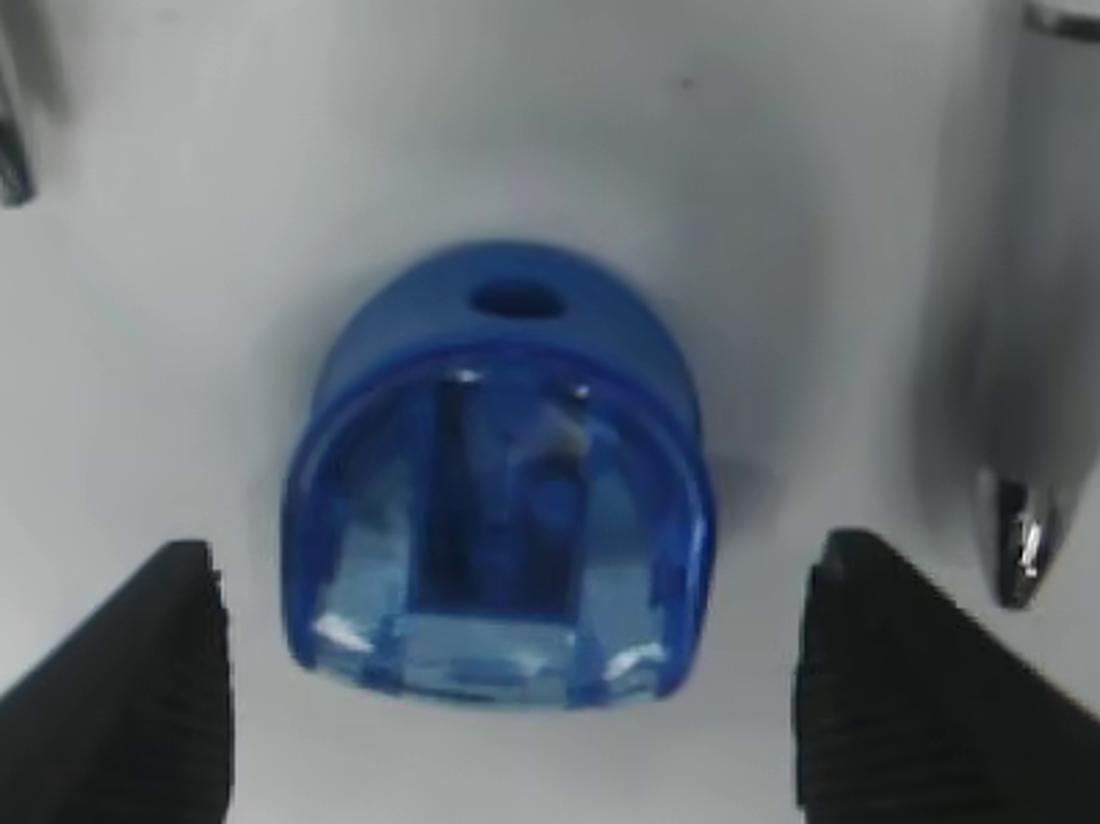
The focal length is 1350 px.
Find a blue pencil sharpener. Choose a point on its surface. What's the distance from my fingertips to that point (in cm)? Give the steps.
Where the fingertips would meet: pixel (506, 574), depth ≈ 12.1 cm
Blue pencil sharpener: pixel (498, 510), depth ≈ 11.2 cm
Ahead = object depth - fingertip depth = 11.2 - 12.1 = -0.9 cm
Right of the fingertips ≈ -0.1 cm
Down from the fingertips ≈ -0.7 cm
Total distance = √(ahead² + right² + down²) = √((-0.9)² + (-0.1)² + (-0.7)²) = 1.1 cm
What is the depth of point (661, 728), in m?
0.144
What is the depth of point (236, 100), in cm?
11.5
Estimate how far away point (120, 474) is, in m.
0.133
